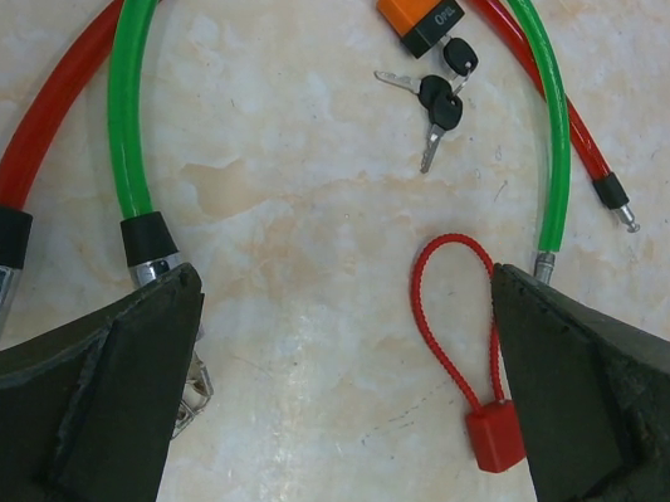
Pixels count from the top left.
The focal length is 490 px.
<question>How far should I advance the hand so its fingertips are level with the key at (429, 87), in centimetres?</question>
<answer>~17.3 cm.</answer>
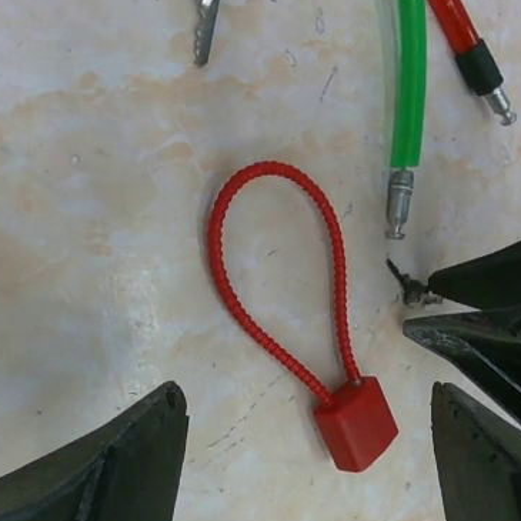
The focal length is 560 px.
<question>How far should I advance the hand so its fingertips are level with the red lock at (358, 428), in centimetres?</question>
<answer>~4.1 cm.</answer>
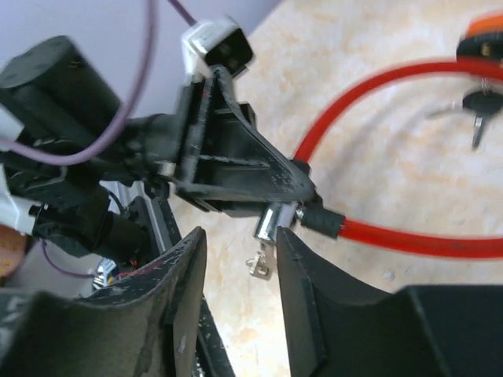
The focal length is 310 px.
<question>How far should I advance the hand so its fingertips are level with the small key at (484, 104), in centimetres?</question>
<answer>~13.9 cm.</answer>
